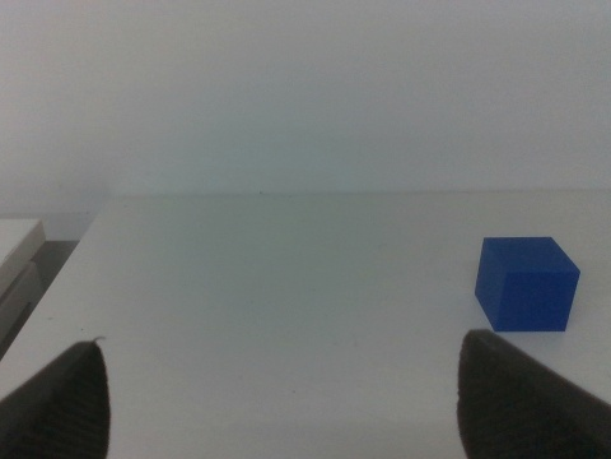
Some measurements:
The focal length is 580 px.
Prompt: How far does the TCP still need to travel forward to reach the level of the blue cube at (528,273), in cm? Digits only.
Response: 25.3

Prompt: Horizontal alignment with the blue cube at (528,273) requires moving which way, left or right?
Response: right

